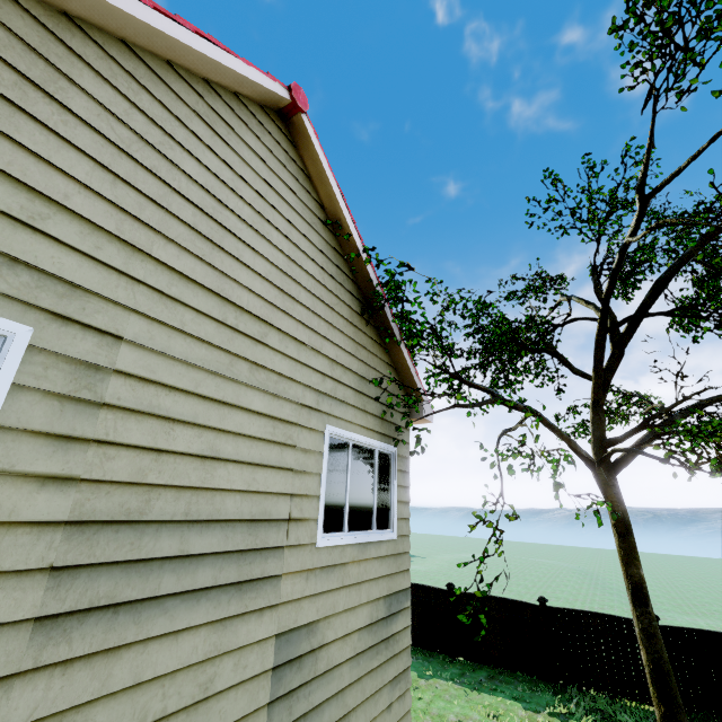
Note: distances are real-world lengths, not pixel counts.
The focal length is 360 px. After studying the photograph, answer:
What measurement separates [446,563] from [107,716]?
3574cm

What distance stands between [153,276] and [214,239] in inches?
32.0

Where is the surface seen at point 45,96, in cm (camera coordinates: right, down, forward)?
(-220, -185, 252)

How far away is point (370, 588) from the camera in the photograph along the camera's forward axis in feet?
15.9

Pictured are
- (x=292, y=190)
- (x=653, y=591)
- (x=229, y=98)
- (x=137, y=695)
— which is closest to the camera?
(x=137, y=695)

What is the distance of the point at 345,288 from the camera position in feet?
18.2

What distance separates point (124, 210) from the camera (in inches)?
113

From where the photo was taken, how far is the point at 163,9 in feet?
10.3

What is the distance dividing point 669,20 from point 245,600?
30.5ft

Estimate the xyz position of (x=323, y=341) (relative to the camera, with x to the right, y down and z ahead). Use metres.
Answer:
(-0.51, -0.26, 4.83)

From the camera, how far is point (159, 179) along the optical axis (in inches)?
125

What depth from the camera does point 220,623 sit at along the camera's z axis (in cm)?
298

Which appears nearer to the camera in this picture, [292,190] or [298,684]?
[298,684]

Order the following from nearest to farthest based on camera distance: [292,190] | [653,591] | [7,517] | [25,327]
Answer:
[7,517]
[25,327]
[292,190]
[653,591]

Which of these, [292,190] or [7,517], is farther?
[292,190]

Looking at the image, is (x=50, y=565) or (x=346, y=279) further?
(x=346, y=279)

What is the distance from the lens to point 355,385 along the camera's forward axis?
5.35 metres

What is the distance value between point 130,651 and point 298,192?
4.95 metres

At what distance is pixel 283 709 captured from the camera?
3.36m

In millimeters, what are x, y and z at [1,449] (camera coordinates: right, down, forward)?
(-2035, 502, 2045)

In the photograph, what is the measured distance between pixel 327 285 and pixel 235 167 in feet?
5.96

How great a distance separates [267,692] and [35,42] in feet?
17.8

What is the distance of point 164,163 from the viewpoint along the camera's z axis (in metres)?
3.22
